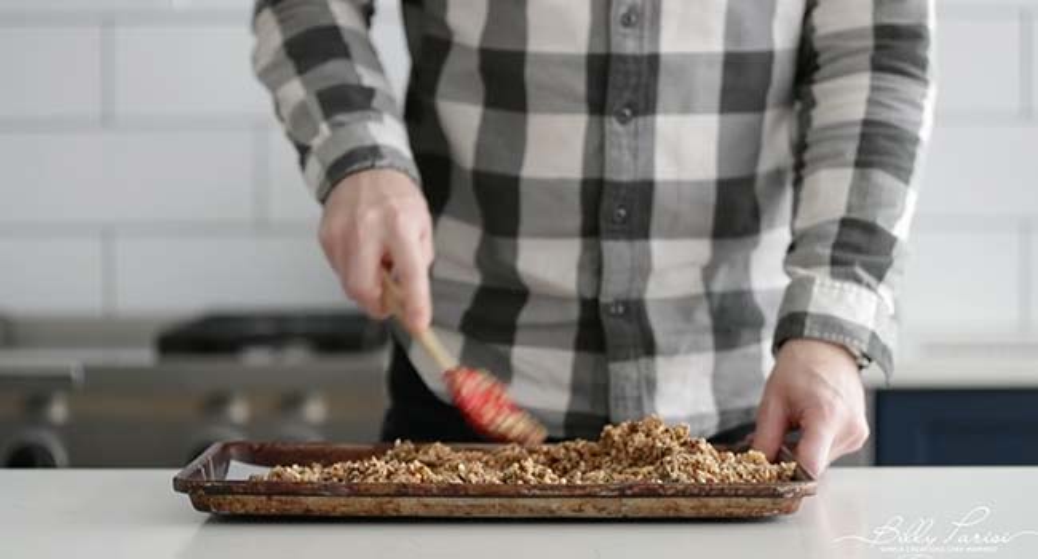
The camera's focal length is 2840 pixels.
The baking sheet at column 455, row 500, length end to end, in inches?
It's 17.7 inches long.
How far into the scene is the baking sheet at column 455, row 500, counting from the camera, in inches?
79.5 inches.
